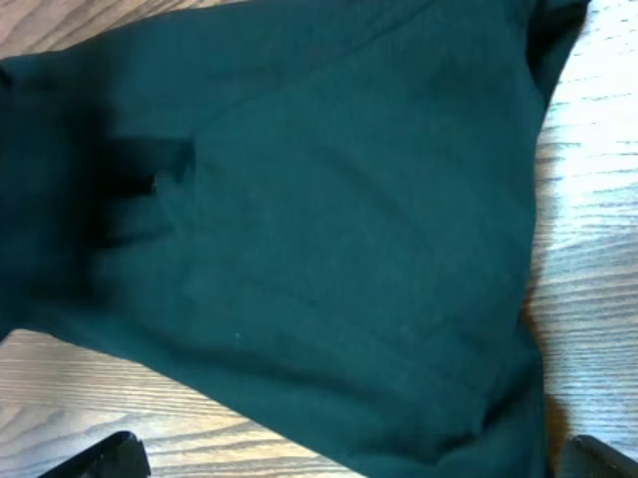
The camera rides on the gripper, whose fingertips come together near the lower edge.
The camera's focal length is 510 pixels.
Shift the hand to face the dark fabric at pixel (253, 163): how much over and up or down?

Left by 5.3 cm; up by 1.4 cm

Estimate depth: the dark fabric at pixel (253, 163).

27.0 cm

